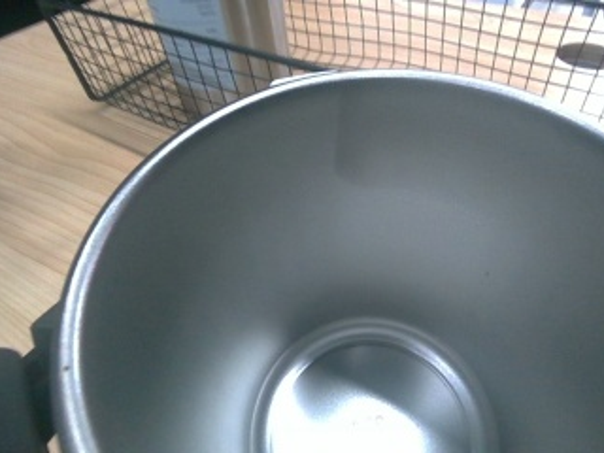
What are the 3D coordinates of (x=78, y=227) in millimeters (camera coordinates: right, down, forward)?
(-130, 1, 249)

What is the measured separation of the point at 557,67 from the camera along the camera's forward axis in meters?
0.314

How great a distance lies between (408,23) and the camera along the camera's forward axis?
0.393m

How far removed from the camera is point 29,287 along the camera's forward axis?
0.222 m

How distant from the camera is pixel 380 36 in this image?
0.383 m

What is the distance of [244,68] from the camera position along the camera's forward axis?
27.2 cm

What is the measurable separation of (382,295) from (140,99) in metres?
0.298

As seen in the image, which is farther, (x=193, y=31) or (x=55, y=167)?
(x=55, y=167)

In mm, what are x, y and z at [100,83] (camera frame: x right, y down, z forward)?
(-176, -125, 374)

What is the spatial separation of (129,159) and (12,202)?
74 mm

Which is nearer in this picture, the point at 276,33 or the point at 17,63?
the point at 276,33

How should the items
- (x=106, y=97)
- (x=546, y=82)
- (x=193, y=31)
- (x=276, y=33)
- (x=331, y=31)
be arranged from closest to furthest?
(x=193, y=31) → (x=276, y=33) → (x=546, y=82) → (x=106, y=97) → (x=331, y=31)

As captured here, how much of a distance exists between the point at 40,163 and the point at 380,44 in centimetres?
29.1

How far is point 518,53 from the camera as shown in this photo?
1.101ft

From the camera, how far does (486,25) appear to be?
376 millimetres

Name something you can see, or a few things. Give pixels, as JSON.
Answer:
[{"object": "cup", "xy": [408, 284]}]

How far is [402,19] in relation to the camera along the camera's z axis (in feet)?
1.333

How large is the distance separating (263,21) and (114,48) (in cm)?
23.4
